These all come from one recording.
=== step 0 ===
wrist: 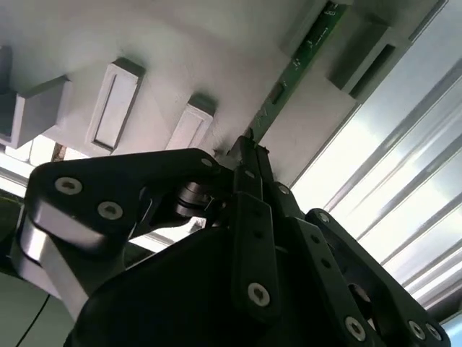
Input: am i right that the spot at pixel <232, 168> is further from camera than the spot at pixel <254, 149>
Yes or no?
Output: no
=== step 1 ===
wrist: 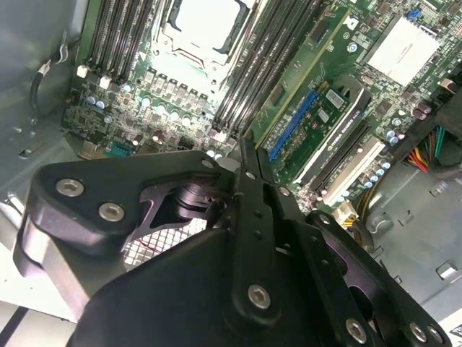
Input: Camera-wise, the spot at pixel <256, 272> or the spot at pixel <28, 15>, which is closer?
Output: the spot at pixel <256, 272>
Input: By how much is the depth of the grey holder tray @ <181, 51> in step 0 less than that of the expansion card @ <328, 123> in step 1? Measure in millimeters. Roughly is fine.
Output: 55mm
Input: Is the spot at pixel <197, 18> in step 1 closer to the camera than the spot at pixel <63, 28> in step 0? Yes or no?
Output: no
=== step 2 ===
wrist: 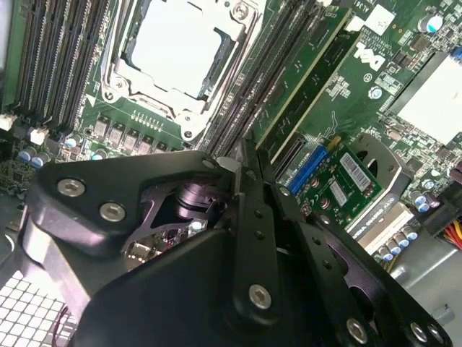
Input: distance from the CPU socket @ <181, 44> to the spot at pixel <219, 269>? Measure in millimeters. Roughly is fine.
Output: 133mm
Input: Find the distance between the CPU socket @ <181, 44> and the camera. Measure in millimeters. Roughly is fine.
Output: 161mm
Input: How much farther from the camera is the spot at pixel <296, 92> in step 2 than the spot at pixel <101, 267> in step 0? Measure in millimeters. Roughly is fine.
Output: 105mm
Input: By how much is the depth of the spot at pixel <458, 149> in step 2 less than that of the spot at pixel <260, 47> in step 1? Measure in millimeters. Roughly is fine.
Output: 45mm
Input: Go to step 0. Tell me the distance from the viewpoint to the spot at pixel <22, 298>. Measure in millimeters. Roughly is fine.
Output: 1282mm
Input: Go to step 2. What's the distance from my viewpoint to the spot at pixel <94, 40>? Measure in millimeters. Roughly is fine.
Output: 167mm
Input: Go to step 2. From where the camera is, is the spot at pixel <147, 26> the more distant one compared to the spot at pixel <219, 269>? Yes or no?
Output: yes
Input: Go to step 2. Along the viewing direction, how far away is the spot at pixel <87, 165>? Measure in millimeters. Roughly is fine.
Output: 83mm
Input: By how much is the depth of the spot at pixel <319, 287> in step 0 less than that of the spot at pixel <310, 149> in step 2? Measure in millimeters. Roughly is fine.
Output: 128mm
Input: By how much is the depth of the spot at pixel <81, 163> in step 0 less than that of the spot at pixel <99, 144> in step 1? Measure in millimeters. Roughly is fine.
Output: 202mm
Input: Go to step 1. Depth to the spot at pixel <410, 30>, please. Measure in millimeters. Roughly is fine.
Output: 227mm
